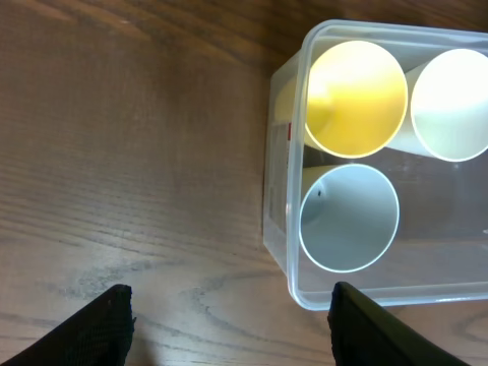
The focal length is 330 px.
gripper pushed 200 millimetres where it points... still short of the white cup at pixel (455, 116)?
Answer: nope
Let me know the depth of the round yellow cup at pixel (358, 84). Answer in millimeters. Just the number.
Answer: 268
my fingertips and the container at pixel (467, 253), less than 270 millimetres apart?
Answer: nope
